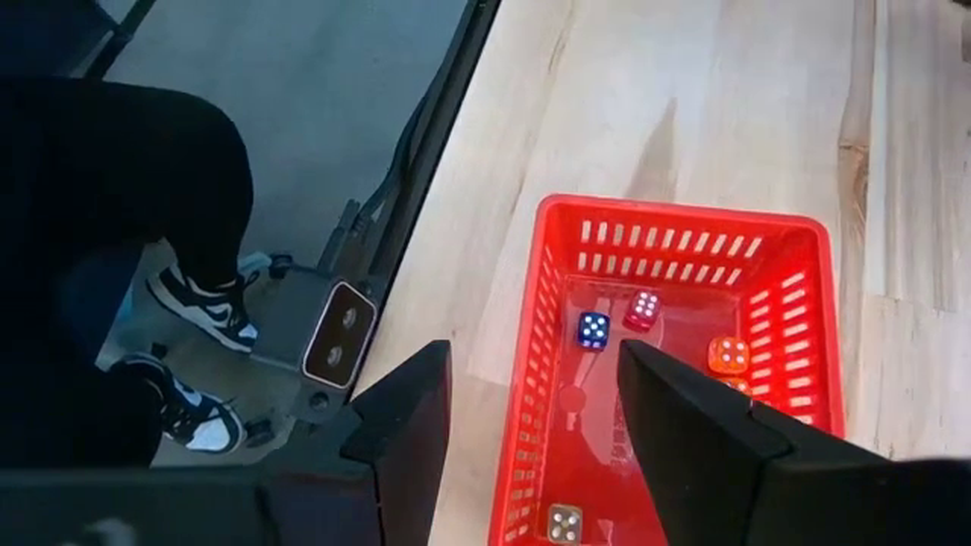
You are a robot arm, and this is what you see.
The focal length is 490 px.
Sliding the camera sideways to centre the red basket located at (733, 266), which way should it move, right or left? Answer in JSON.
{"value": "right"}
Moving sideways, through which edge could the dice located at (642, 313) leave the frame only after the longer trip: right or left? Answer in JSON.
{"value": "left"}
